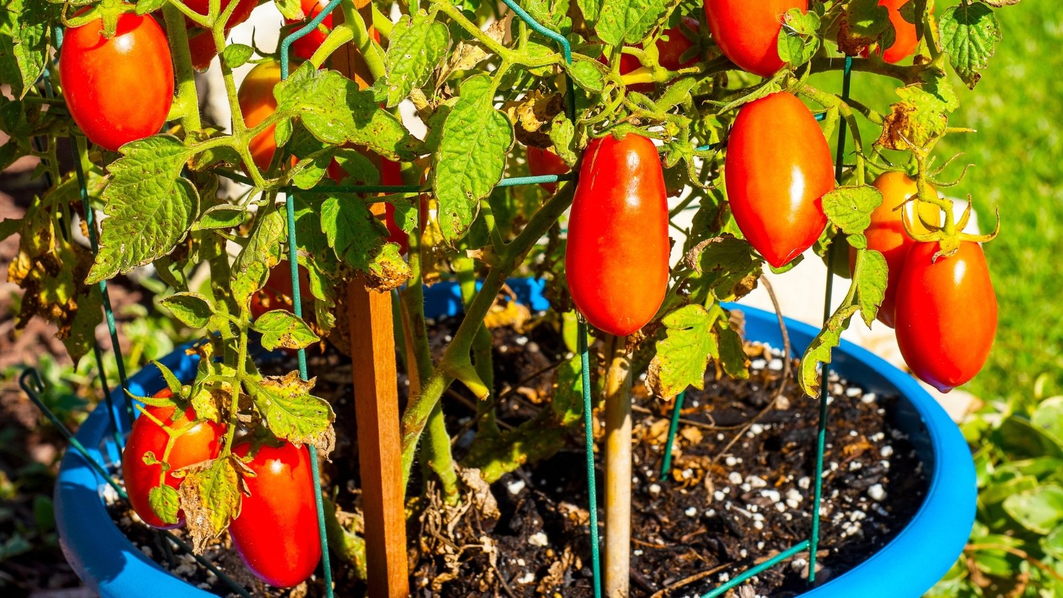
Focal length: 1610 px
- the red tomato near (618, 234) real width: 3.5 centimetres.
- the red tomato near (618, 234) camera depth: 57.8 centimetres.
- the red tomato near (618, 234) overall length: 7.2 centimetres.
- larger physical object the cluster of tomatoes near (263, 504) or the small green leaflet near (469, 155): The cluster of tomatoes.
